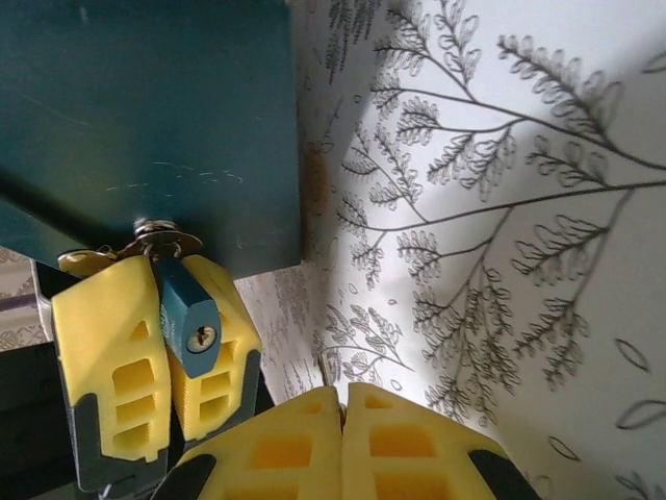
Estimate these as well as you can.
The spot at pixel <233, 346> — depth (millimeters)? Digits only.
130
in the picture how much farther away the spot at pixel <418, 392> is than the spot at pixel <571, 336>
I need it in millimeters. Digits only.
50
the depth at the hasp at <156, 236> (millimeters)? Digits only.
111
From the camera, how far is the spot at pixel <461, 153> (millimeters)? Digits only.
80
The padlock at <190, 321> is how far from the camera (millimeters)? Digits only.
101
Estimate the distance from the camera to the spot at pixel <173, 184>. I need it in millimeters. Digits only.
96
